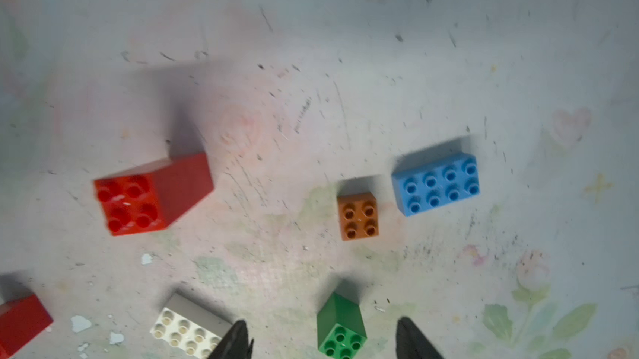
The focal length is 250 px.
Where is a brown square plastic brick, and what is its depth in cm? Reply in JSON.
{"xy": [358, 215], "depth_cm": 21.3}
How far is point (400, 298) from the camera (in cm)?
25.6
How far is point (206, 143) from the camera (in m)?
0.213
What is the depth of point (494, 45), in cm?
20.2
